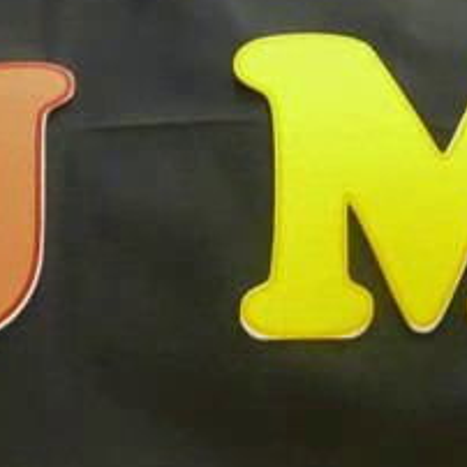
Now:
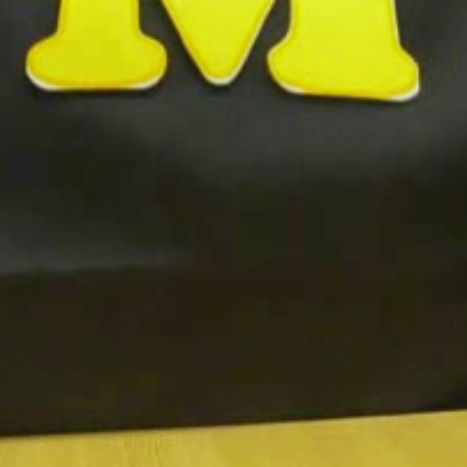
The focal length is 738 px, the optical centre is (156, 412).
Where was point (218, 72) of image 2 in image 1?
[422, 320]
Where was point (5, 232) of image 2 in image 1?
[221, 463]
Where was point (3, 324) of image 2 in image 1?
out of view
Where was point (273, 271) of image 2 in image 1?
out of view
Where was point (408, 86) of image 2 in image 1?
out of view
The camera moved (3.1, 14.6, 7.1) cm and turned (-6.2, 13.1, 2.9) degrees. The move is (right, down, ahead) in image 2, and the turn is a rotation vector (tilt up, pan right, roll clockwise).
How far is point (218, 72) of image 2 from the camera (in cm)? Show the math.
Match in image 1: (422, 320)
Lens distortion: too large to triangulate
Estimated depth ≈ 54.8 cm
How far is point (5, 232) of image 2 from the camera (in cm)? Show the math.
Match in image 1: (221, 463)
Lens distortion: too large to triangulate
Estimated depth ≈ 56.9 cm
